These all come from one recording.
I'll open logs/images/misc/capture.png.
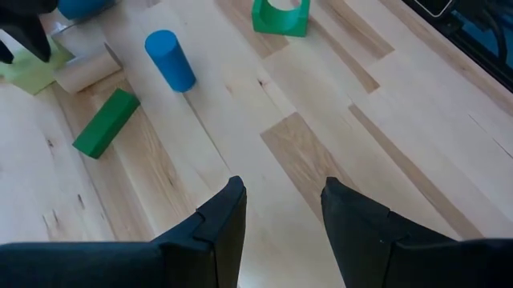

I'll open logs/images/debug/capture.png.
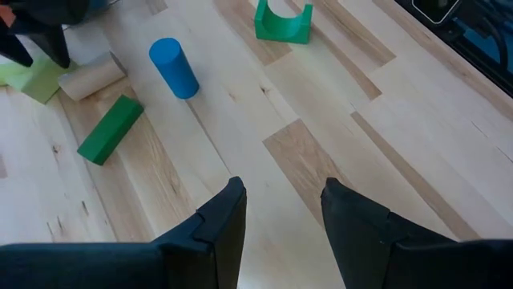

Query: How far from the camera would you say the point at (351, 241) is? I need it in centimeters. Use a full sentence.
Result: The depth at the point at (351, 241) is 7.7 cm.
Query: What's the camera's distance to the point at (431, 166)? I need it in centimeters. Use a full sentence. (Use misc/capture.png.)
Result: The point at (431, 166) lies at roughly 23.6 cm from the camera.
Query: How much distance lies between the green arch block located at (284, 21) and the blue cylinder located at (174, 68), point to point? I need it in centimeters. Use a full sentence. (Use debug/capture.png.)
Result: The green arch block located at (284, 21) and the blue cylinder located at (174, 68) sit about 14.2 cm from each other.
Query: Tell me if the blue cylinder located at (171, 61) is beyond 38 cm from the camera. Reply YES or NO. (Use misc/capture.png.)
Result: NO
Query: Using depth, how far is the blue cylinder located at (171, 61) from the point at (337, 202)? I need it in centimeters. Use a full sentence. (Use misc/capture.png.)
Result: A string stretched from the blue cylinder located at (171, 61) to the point at (337, 202) would measure 20.7 cm.
